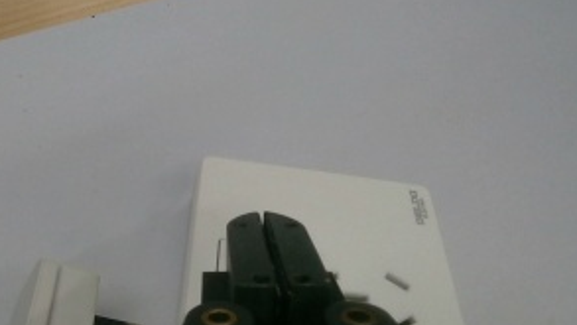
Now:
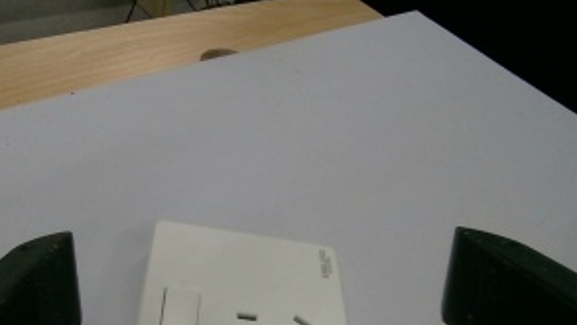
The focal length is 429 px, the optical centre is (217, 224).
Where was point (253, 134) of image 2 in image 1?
[308, 58]
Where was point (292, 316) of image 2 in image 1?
[383, 273]
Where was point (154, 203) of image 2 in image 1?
[196, 141]
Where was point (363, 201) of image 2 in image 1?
[448, 133]
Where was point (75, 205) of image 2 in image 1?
[102, 145]
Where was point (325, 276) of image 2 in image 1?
[420, 223]
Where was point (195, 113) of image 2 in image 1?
[239, 34]
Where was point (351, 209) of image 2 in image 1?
[434, 143]
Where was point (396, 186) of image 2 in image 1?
[488, 113]
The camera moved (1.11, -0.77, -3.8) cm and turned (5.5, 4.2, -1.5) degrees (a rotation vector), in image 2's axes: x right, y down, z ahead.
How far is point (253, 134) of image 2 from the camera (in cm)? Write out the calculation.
In image 1: (308, 58)
Lens distortion: small
Without the rotation = (308, 58) rotated by (-5.5, -4.2, 1.5) degrees = (277, 107)
Shift in y = 107 - 134 = -27 px
Pixels from centre = 107 - 224 = -117 px
Depth = (focal length · move down - pixels from centre · move ahead) / shift = (429 · (-0.77) - (-117) · (-3.8)) / (-27) = (-330.33 - 444.6) / (-27) = -774.93 / (-27) = 28.7 cm
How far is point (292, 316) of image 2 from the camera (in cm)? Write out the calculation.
In image 1: (383, 273)
Lens distortion: small
Without the rotation = (383, 273) rotated by (-5.5, -4.2, 1.5) degrees = (348, 317)
Shift in x = 348 - 292 = 56 px
Pixels from centre = 348 - 217 = 131 px
Depth = (focal length · move right - pixels from centre · move ahead) / shift = (429 · 1.11 - 131 · (-3.8)) / 56 = (476.19 - (-497.8)) / 56 = 973.99 / 56 = 17.4 cm
